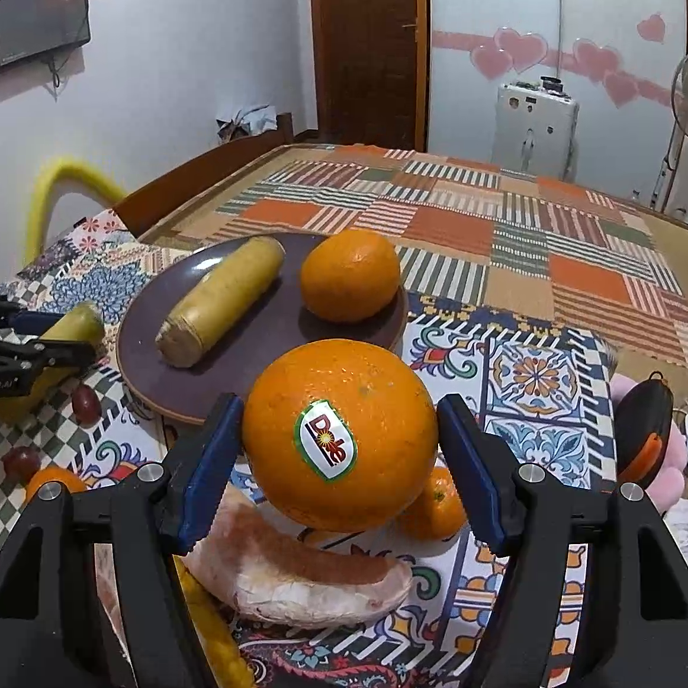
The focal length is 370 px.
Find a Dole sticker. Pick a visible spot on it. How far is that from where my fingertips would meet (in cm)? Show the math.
Where the fingertips would meet: pixel (339, 412), depth: about 12.9 cm
Dole sticker: pixel (341, 433), depth: about 9.2 cm
Forward = object depth - fingertip depth = 9.2 - 12.9 = -3.7 cm
Right of the fingertips: about 0.0 cm
Down from the fingertips: about -0.5 cm
Total distance = sqrt(forward^2 + right^2 + down^2) = sqrt((-3.7)^2 + 0.0^2 + (-0.5)^2) = 3.7 cm
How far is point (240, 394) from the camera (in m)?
0.19
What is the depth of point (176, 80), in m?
1.35
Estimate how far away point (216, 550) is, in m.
0.11
